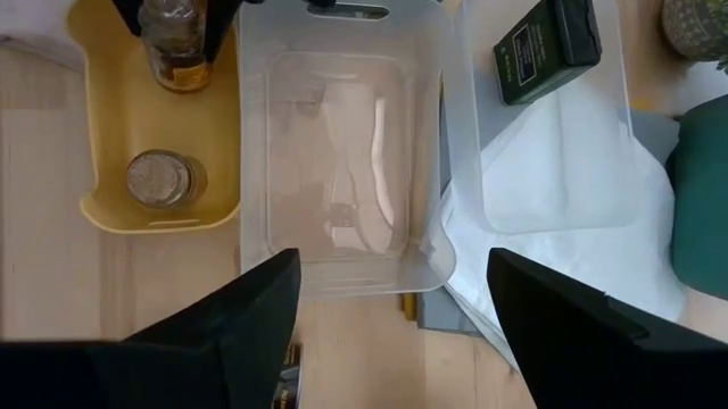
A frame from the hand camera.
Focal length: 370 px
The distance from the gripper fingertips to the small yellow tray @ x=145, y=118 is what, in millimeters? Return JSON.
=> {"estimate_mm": 268}
